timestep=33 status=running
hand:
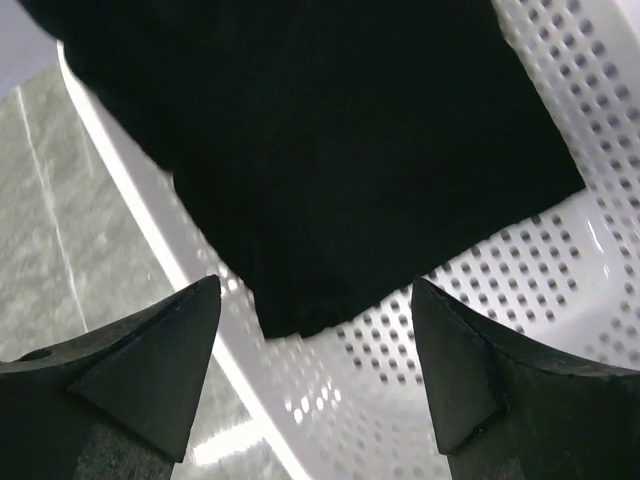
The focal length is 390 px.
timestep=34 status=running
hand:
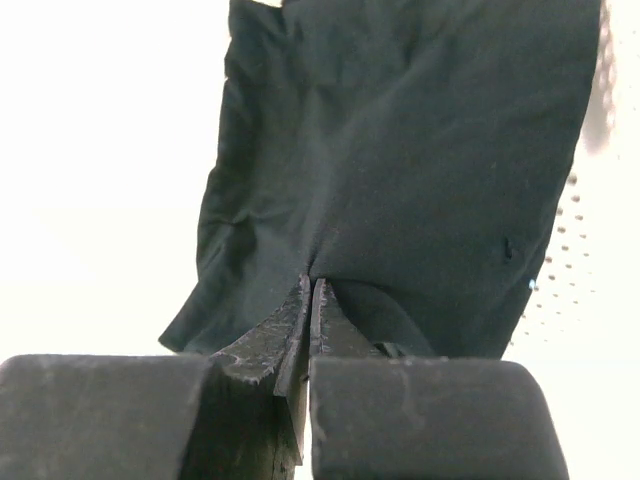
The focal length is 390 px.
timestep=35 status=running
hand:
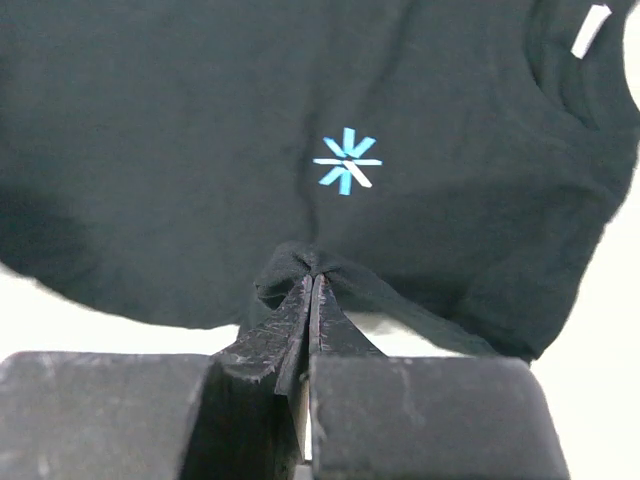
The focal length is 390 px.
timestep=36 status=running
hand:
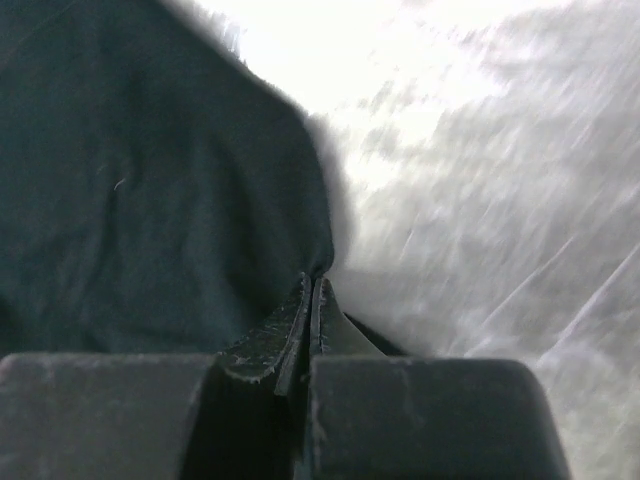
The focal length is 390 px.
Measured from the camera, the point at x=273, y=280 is 15 cm away.
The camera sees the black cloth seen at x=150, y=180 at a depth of 15 cm.
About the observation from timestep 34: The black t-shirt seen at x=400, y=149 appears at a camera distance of 22 cm.
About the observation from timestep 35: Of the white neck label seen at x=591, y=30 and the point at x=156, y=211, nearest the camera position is the white neck label seen at x=591, y=30.
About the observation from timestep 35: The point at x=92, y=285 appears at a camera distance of 40 cm.
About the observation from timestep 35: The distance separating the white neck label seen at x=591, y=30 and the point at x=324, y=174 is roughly 22 cm.
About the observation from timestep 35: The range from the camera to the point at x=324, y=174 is 33 cm.
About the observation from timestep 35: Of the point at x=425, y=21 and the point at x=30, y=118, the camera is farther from the point at x=30, y=118.
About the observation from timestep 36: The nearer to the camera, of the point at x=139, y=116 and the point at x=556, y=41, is the point at x=556, y=41.
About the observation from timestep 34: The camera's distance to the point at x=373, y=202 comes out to 21 cm.
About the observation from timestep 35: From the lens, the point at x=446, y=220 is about 30 cm away.
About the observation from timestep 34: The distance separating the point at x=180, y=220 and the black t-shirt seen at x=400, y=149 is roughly 25 cm.
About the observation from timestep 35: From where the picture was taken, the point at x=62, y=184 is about 42 cm away.
